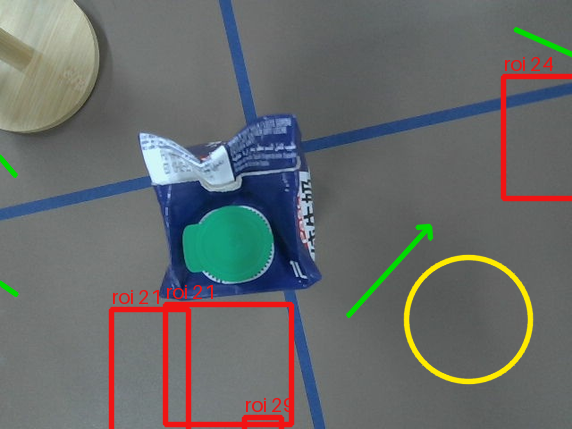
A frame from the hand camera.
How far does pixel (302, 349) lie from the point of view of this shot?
36.7 centimeters
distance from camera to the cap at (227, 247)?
16.8 centimeters
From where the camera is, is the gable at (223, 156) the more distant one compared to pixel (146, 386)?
no
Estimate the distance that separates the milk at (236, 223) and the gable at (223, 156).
2.7 centimeters
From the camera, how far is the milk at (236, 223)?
16.9 centimeters
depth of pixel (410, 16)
35.9 centimeters
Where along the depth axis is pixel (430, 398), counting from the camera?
36.8 centimeters
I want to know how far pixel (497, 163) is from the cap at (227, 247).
29.0 centimeters
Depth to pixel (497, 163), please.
36.2 centimeters
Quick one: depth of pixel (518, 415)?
36.8 centimeters
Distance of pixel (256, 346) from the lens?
36.7 centimeters
